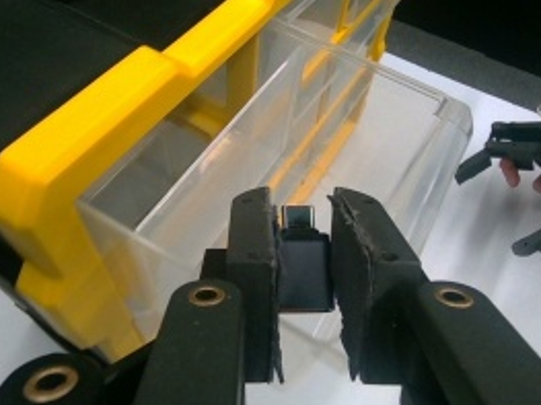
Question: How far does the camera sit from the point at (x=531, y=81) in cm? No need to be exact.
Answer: The depth at the point at (x=531, y=81) is 122 cm.

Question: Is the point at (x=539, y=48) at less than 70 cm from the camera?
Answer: Nope.

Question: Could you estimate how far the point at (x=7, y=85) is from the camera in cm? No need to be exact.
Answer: The image puts the point at (x=7, y=85) at a depth of 14 cm.

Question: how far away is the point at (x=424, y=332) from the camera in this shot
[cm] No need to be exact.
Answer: The distance between the lens and the point at (x=424, y=332) is 7 cm.

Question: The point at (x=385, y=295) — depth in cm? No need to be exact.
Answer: The distance from the camera to the point at (x=385, y=295) is 8 cm.

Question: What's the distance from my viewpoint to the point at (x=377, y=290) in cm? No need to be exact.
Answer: The distance between the lens and the point at (x=377, y=290) is 8 cm.

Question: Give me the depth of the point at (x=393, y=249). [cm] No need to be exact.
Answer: Relative to the camera, the point at (x=393, y=249) sits at a depth of 8 cm.

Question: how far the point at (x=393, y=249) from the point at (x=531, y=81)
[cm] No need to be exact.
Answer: The 3D distance between the point at (x=393, y=249) and the point at (x=531, y=81) comes to 137 cm.

